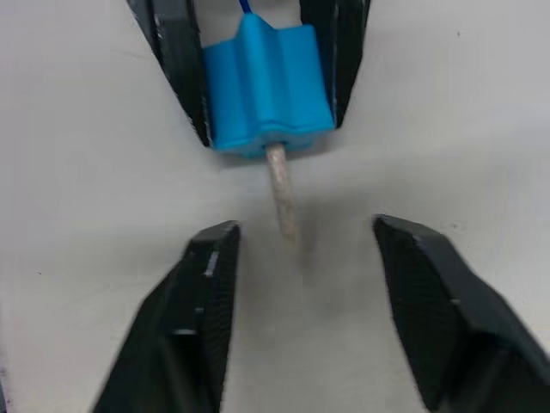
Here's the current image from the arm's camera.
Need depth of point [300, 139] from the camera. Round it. approximately 10 cm
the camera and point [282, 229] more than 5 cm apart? yes
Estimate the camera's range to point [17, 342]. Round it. approximately 10 cm
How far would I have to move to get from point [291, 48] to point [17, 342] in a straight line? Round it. approximately 12 cm
